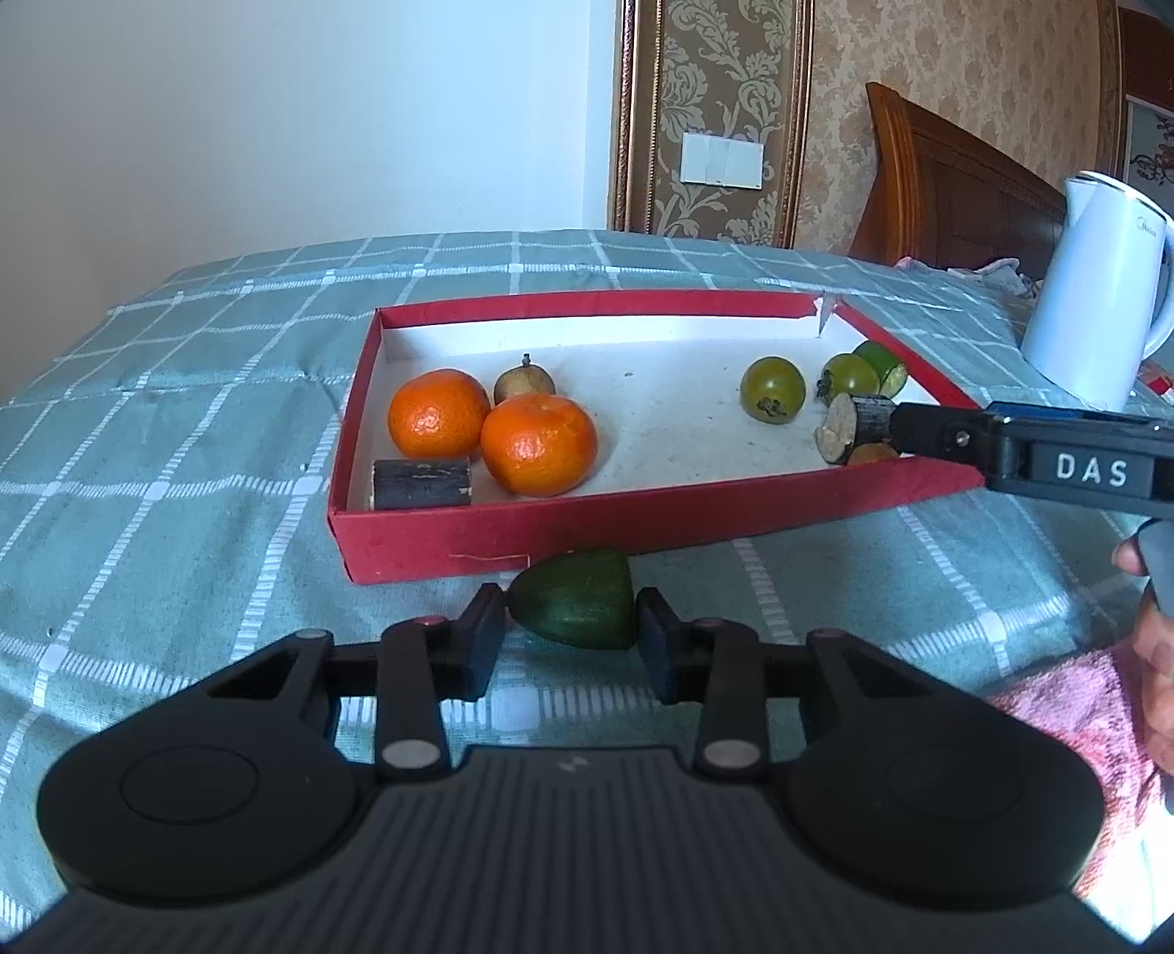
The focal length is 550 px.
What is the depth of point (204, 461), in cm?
22.8
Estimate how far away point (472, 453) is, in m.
0.218
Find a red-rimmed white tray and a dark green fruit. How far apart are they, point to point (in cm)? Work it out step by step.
Red-rimmed white tray: at (666, 336), depth: about 34.5 cm
Dark green fruit: at (572, 597), depth: about 14.3 cm
Offset in the image plane: about 13.3 cm
Depth offset = 34.5 - 14.3 = 20.2 cm
Distance = sqrt(offset in the image plane^2 + depth offset^2) = sqrt(13.3^2 + 20.2^2) = 24.2 cm
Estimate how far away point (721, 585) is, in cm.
18.5
